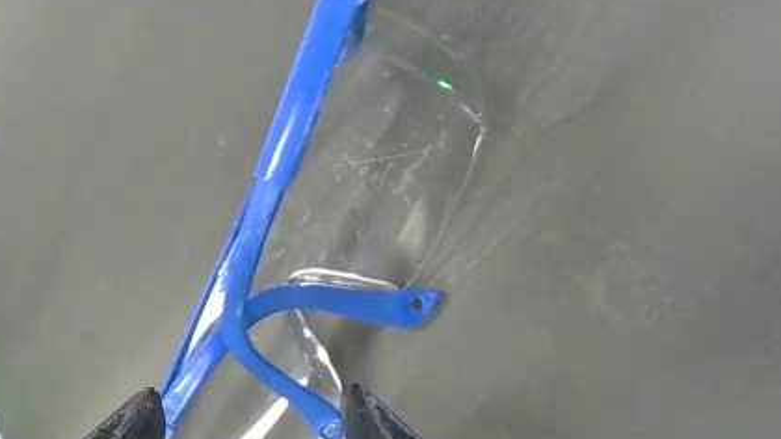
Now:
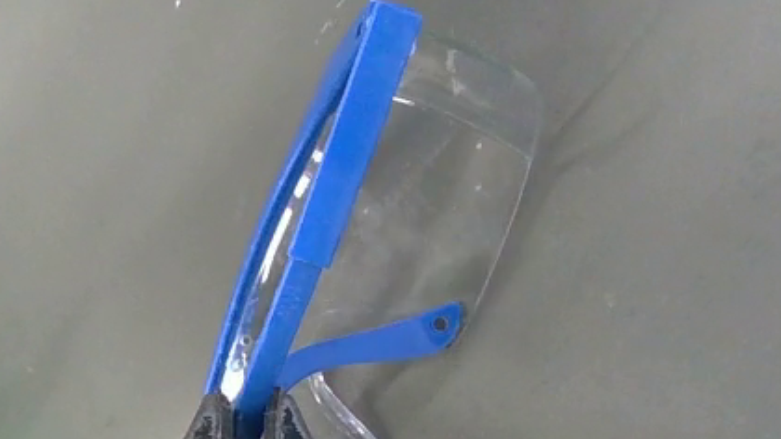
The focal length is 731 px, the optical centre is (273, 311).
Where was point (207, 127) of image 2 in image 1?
[167, 73]
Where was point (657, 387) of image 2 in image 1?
[535, 269]
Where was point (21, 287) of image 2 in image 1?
[11, 226]
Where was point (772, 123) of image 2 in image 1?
[619, 37]
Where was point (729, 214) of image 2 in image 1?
[588, 116]
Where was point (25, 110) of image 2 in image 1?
[15, 70]
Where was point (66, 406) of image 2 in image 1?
[48, 330]
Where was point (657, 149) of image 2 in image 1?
[530, 65]
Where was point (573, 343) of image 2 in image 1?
[467, 236]
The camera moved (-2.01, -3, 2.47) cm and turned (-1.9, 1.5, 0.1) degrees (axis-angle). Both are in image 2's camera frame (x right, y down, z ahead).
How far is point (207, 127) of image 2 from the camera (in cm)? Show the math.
Match in image 1: (167, 73)
Lens distortion: small
Without the rotation = (167, 73) rotated by (1.9, -1.5, -0.1) degrees = (146, 45)
Parallax in y = 45 − 127 = -82 px
Pixels from centre = 45 − 311 = -266 px
Depth = (focal length × move down − pixels from centre × move ahead) / parallax = (731 × (-3) − (-266) × 2.47) / (-82) = (-2193 − (-657.02)) / (-82) = -1535.98 / (-82) = 18.7 cm
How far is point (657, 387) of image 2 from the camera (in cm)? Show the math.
Match in image 1: (535, 269)
Lens distortion: small
Without the rotation = (535, 269) rotated by (1.9, -1.5, -0.1) degrees = (514, 245)
Parallax in x = 514 − 657 = -143 px
Pixels from centre = 514 − 273 = 241 px
Depth = (focal length × move right − pixels from centre × move ahead) / parallax = (731 × (-2.01) − 241 × 2.47) / (-143) = (-1469.31 − 595.27) / (-143) = -2064.58 / (-143) = 14.4 cm
